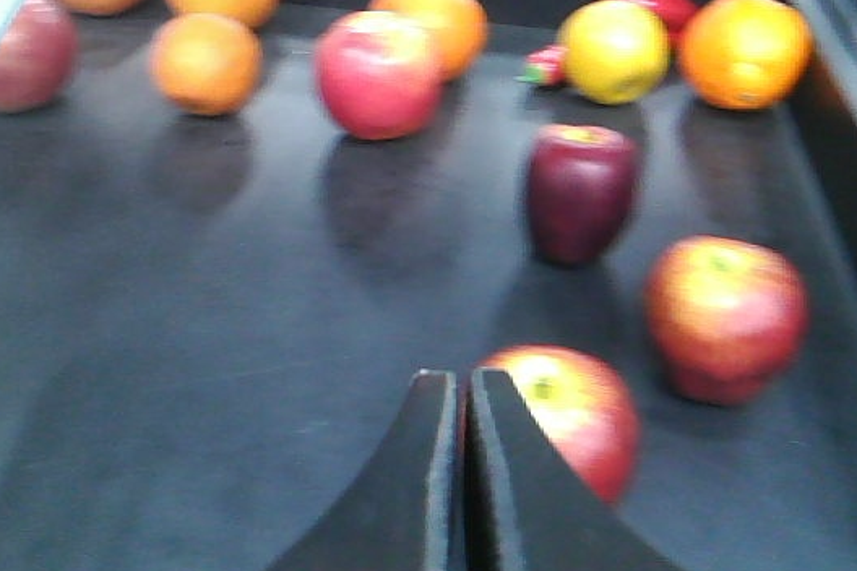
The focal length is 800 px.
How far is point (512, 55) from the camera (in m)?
0.775
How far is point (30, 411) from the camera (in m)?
0.403
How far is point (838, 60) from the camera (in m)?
0.621
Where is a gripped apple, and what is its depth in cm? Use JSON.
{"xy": [726, 300], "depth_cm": 37.9}
